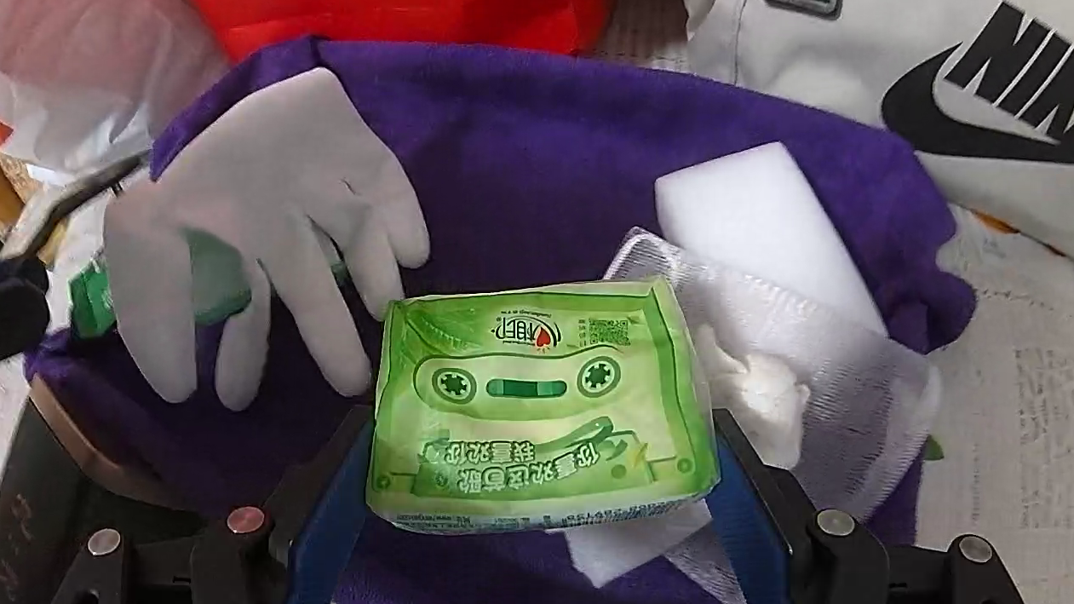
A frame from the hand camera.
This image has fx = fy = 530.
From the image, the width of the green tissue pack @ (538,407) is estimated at 0.07m.
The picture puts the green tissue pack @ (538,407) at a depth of 0.11m.
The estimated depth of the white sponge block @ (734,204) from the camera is 0.16m.
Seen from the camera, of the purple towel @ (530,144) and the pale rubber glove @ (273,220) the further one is the purple towel.
